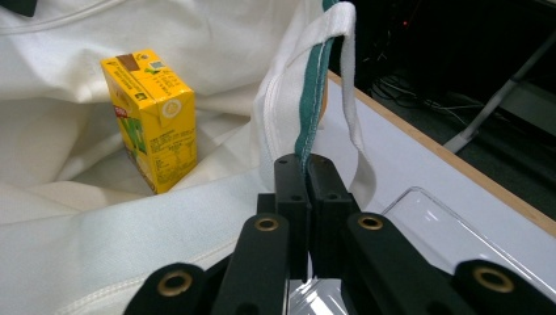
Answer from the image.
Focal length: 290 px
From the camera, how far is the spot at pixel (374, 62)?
Looks like 1746 mm.
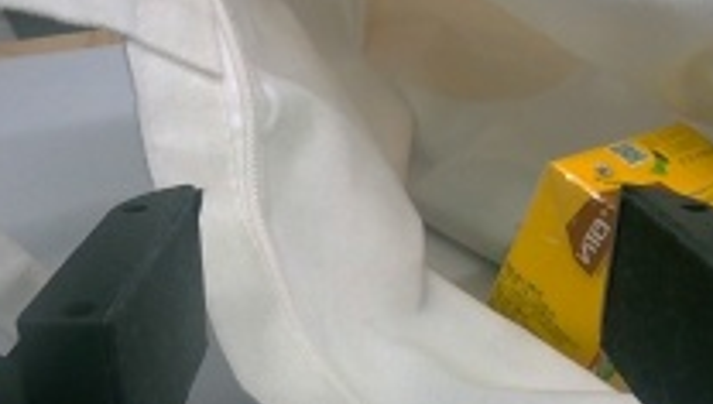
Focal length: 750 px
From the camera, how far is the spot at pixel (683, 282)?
Looks like 90 mm.
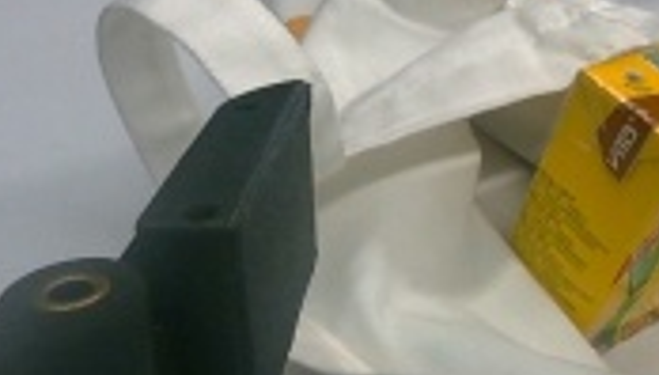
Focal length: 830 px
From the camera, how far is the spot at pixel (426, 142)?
Looks like 264 mm.
